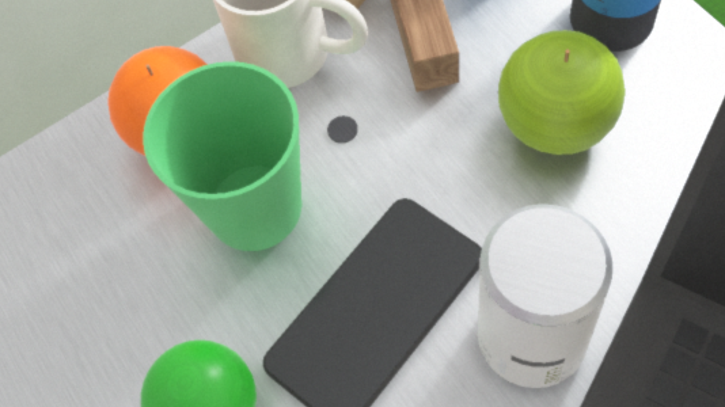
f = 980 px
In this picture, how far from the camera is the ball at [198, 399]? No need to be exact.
543 mm
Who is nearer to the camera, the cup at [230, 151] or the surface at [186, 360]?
the surface at [186, 360]
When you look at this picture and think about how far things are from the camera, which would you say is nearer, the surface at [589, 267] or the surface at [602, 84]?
the surface at [589, 267]
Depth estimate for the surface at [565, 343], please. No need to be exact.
519 mm
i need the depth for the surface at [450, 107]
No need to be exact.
684 mm
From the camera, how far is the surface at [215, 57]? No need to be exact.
720 mm
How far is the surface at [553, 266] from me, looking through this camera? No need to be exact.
497 mm
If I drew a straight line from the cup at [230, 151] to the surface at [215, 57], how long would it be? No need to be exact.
101 mm
